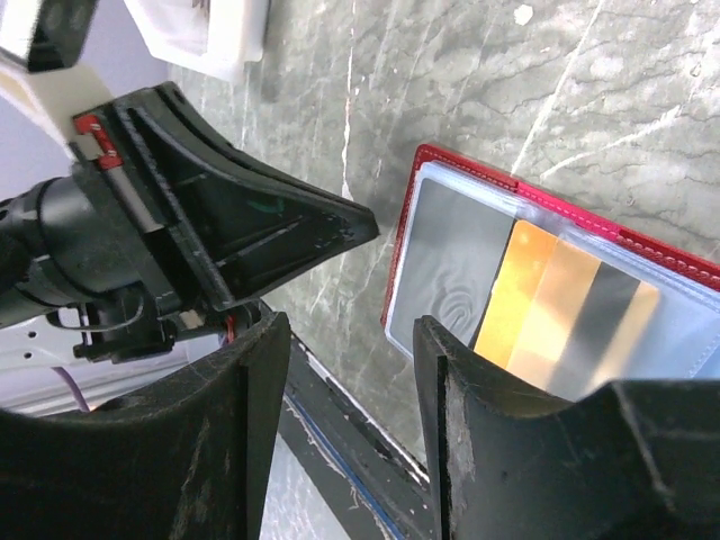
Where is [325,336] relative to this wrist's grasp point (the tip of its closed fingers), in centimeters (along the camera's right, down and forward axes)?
(-2.9, 3.5, 17.9)

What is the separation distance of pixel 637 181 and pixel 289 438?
364 millimetres

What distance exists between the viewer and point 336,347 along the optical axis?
0.315 m

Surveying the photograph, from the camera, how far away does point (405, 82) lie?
0.216m

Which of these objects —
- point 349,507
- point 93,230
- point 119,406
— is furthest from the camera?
point 349,507

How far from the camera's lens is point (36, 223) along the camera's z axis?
188 millimetres

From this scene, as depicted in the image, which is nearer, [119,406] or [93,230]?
[119,406]

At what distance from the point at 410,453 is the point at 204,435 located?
0.208 m

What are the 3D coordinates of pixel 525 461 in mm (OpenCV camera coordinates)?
(18, 23, 52)

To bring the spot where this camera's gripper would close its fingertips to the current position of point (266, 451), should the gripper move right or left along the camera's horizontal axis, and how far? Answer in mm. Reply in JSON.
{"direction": "left", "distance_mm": 23}

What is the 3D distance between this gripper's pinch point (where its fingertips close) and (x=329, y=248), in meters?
0.079

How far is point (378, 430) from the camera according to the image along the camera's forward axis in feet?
0.927

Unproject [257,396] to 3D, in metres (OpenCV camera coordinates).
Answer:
(-0.027, 0.031, 0.106)

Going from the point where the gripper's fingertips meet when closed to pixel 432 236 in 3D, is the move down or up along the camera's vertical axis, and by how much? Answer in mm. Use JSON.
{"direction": "up", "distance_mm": 31}

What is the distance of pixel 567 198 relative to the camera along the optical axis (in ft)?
0.504

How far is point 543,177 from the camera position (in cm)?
16.0

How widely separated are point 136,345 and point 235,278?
0.896 feet

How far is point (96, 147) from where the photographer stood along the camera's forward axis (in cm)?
16.5

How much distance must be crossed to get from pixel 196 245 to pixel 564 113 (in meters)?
0.157

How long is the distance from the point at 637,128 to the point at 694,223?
0.033 metres

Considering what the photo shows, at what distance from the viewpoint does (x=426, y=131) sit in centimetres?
20.8

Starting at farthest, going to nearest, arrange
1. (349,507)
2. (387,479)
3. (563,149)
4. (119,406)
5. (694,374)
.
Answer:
(349,507), (387,479), (563,149), (694,374), (119,406)

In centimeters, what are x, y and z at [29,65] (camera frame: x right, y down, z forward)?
(-12.0, -7.1, 15.5)

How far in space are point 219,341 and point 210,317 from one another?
0.072 meters

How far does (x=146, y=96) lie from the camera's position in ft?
0.575

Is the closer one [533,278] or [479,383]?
[479,383]
